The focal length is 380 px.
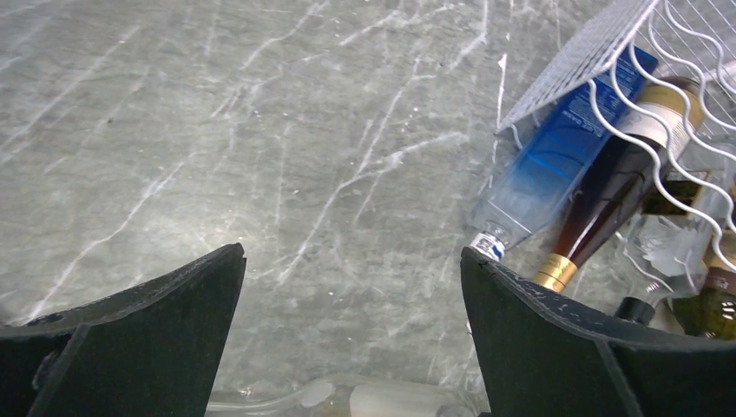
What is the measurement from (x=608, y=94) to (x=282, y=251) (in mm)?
356

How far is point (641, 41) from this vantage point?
0.415m

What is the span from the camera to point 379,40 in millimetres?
400

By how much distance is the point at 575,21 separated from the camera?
1.608 feet

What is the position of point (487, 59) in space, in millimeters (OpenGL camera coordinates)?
(141, 177, -437)

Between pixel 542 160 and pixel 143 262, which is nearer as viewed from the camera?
pixel 143 262

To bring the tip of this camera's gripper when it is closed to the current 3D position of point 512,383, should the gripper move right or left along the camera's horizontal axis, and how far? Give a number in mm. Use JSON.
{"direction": "right", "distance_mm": 44}

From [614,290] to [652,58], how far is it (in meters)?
0.259

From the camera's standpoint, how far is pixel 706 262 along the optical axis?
0.373 metres

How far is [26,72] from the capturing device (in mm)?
302

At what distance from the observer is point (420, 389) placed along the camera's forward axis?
1.160 feet

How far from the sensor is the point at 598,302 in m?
0.428

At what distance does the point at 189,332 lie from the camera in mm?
104

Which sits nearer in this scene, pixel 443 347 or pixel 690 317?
pixel 443 347

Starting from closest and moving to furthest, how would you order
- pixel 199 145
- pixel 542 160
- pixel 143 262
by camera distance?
pixel 143 262
pixel 199 145
pixel 542 160

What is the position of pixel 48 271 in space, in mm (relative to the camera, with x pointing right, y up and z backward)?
(-246, -47, -286)

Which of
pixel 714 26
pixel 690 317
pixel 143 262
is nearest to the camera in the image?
pixel 143 262

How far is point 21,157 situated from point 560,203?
1.480 ft

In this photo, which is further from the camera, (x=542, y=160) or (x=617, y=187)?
(x=617, y=187)

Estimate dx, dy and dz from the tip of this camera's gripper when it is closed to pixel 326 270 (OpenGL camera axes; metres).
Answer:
(-0.031, -0.038, -0.197)

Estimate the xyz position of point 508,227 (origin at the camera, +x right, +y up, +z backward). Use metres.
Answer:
(0.125, -0.015, -0.332)

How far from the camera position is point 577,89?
373mm

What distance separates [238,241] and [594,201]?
356 millimetres

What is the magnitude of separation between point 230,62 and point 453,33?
250 millimetres

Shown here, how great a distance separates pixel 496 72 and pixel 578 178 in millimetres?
167

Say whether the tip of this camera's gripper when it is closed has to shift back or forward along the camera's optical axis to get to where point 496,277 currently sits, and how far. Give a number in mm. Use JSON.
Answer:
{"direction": "back", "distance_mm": 40}

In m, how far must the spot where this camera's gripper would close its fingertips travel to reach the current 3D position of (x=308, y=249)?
0.202
